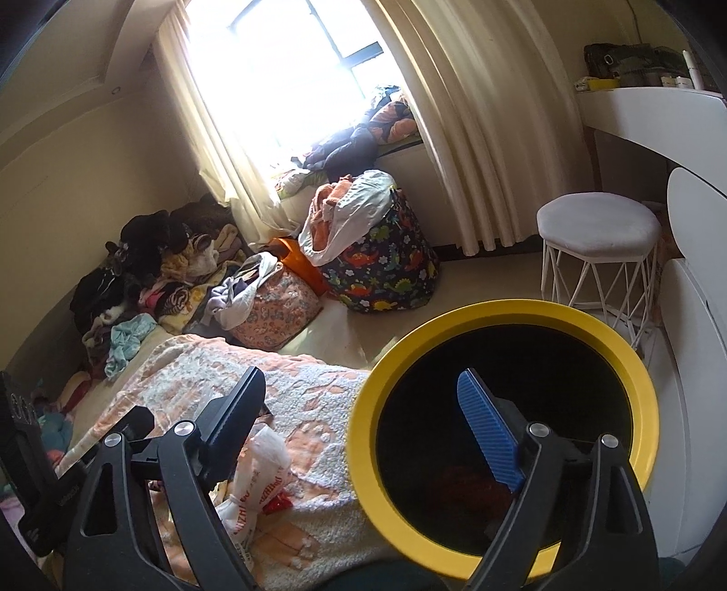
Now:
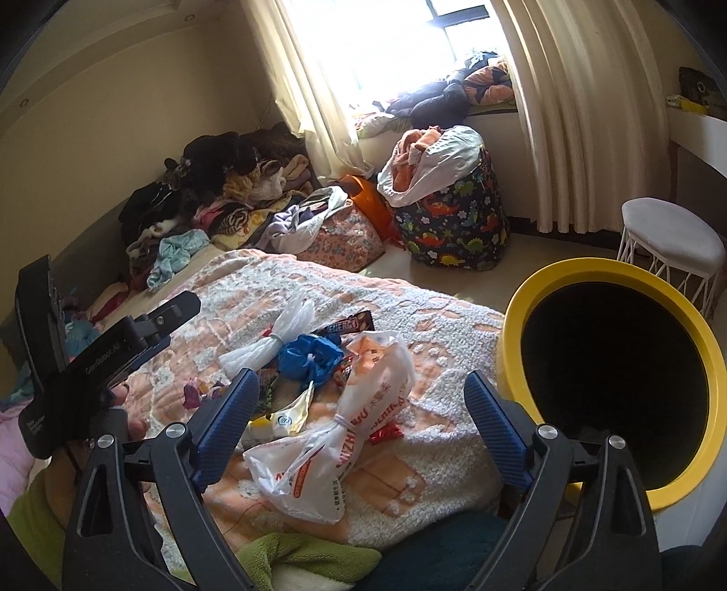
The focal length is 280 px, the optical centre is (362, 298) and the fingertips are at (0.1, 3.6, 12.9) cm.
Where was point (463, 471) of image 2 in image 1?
[354, 531]
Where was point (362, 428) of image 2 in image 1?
[250, 504]
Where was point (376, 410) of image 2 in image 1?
[255, 490]
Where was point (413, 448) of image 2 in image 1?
[302, 516]
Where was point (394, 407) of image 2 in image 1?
[275, 485]
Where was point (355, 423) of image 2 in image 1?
[243, 501]
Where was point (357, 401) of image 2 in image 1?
[240, 484]
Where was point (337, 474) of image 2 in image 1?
[239, 539]
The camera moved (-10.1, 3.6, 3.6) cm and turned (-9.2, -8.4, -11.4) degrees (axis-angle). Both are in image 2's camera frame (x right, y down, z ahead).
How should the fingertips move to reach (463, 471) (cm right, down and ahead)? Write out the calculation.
Same point in image 1: (354, 531)
Lens distortion: too large to triangulate
Estimated depth: about 19.0 cm
Right of the camera: about 8.4 cm
Down from the camera: about 14.4 cm
From the fingertips = (right, down, depth) - fingertips = (8.4, 14.4, 19.0) - (0.1, 3.6, 12.9) = (8.3, 10.8, 6.1) cm
Between the fingers? no
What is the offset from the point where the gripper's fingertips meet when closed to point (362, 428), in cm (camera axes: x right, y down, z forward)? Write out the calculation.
Same point in image 1: (250, 504)
Lens distortion: too large to triangulate
Estimated depth: about 18.7 cm
Right of the camera: about 0.0 cm
Down from the camera: about 9.3 cm
From the fingertips = (right, down, depth) - fingertips = (0.0, 9.3, 18.7) - (0.1, 3.6, 12.9) = (-0.1, 5.7, 5.8) cm
Between the fingers? no
